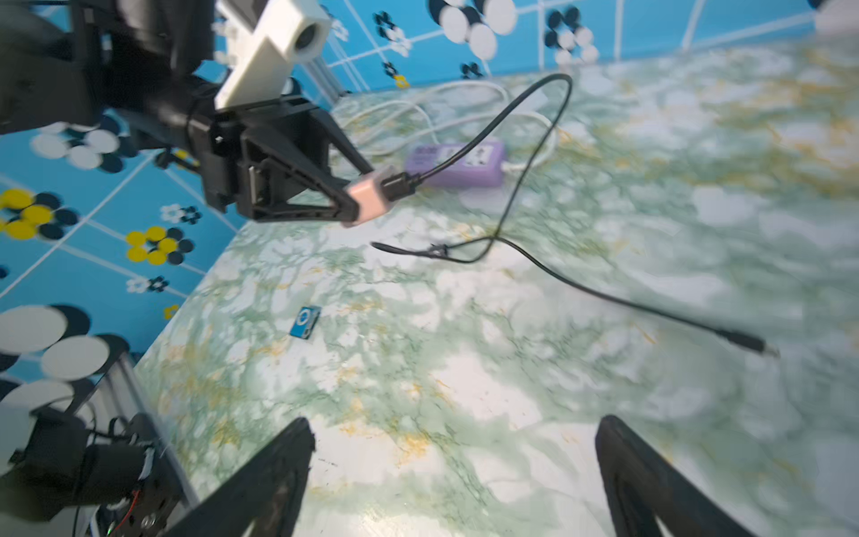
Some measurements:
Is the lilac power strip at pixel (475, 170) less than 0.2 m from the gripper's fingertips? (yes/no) No.
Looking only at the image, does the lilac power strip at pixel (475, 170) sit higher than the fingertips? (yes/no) Yes.
